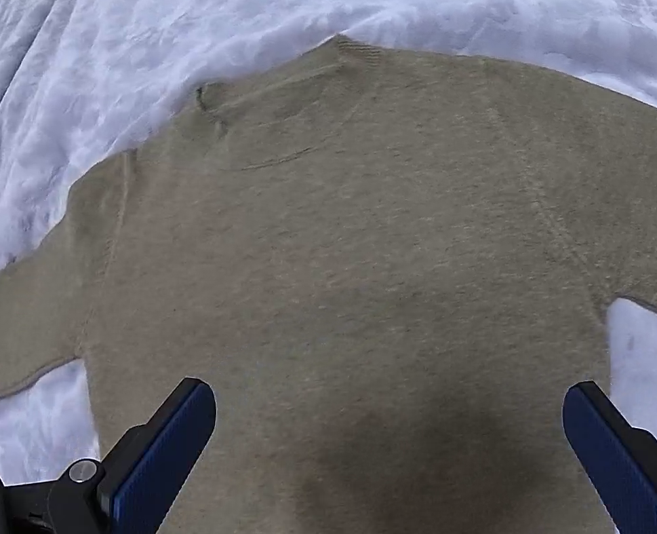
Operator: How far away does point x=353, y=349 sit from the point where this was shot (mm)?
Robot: Approximately 246 mm.
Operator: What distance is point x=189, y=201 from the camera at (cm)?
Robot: Approximately 30.1 cm.
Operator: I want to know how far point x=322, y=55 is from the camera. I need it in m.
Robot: Approximately 0.279 m.
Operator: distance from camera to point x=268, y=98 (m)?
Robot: Approximately 0.290 m.
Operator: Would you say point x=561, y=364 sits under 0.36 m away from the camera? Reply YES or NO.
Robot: YES.
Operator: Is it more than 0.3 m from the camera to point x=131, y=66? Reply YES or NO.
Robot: YES.
